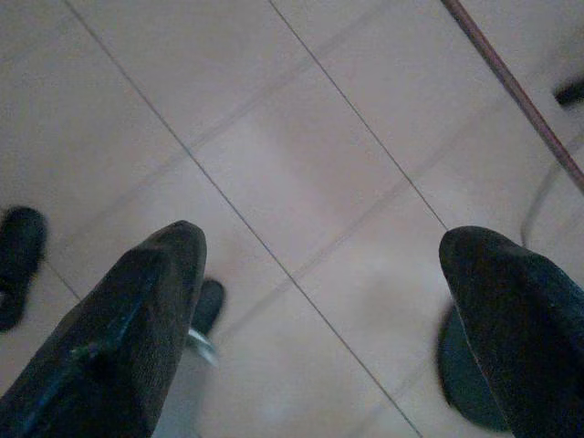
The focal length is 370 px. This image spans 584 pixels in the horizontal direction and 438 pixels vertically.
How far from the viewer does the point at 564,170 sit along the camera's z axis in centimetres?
77.3

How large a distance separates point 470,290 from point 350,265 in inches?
24.64

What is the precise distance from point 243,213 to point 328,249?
174mm

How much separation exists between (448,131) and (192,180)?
0.51 m

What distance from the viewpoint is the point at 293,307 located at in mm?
684

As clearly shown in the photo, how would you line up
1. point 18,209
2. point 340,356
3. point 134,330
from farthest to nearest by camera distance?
point 340,356, point 18,209, point 134,330

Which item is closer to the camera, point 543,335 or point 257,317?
point 543,335

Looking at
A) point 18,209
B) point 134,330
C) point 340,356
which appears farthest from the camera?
point 340,356

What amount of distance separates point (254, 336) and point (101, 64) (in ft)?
1.81

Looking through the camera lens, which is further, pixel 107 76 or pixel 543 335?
pixel 107 76

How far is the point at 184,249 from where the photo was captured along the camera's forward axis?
0.09m

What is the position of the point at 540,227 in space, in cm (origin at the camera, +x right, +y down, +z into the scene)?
(51.3, 2.7, 76.0)

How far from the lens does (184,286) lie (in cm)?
8.3

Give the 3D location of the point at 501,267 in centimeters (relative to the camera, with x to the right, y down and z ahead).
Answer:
(4.2, 1.1, 7.4)

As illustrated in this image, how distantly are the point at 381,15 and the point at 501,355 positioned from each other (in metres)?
0.79

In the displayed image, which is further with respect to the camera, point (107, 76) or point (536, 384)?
point (107, 76)

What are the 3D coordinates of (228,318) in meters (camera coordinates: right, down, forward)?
(-0.114, 0.185, 0.662)

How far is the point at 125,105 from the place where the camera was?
648 mm

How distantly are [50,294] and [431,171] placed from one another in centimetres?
72.7

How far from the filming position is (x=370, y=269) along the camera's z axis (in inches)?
27.98

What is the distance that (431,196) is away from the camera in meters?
0.74

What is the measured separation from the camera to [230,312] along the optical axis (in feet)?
2.18

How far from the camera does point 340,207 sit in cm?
70.4
